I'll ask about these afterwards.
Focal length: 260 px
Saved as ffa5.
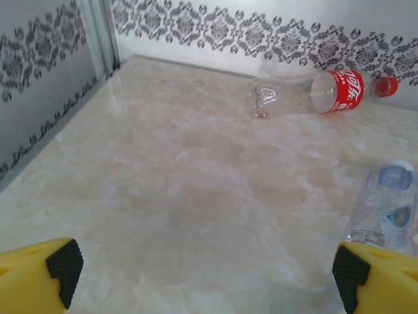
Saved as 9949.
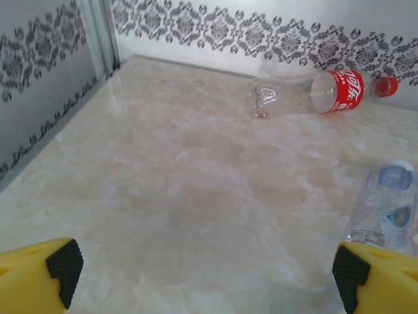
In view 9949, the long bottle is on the right.
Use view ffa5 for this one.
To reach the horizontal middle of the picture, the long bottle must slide left.
